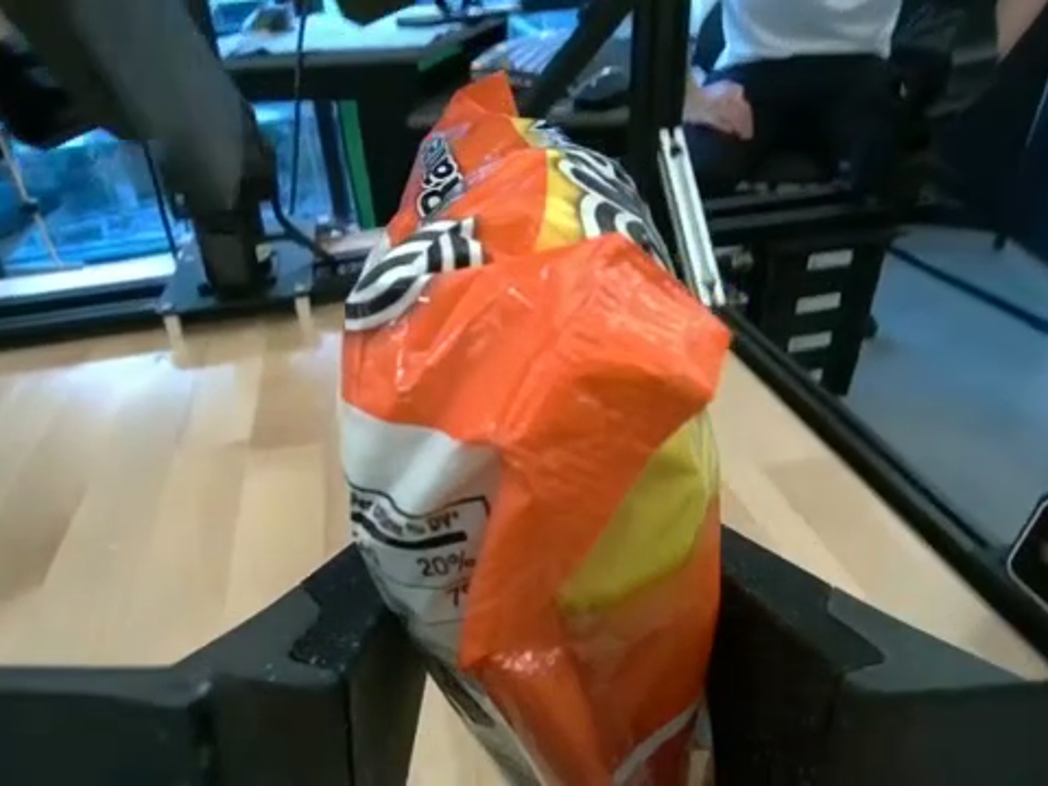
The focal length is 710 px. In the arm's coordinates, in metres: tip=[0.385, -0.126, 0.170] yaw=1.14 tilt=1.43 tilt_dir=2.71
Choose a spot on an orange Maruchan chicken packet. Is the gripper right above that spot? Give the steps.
Orange Maruchan chicken packet: at (533, 361)
Where the gripper would land: (539, 523)
Gap right in the picture ≈ -0.002 m
Gap up in the picture ≈ -0.032 m (as if seen from straight overhead; perspective puts the point's pixel above the landing spot)
Picture right, in the arm's axes = (cos(yaw), sin(yaw)) = (cos(1.14), sin(1.14)) = (0.418, 0.909)
Picture up, in the arm's axes = (-sin(yaw), cos(yaw)) = (-0.909, 0.418)
Move = gap right × picture right + gap up × picture up = -0.002 × (0.418, 0.909) + (-0.032) × (-0.909, 0.418) = (0.028, -0.015) m
Target = tip + move = (0.385, -0.126) + (0.028, -0.015) = (0.413, -0.141) m
Length of the move = √(0.028² + (-0.015)²) = 0.032 m
Lined up (within 0.02 m)? 0.032 ≥ 0.02, so no
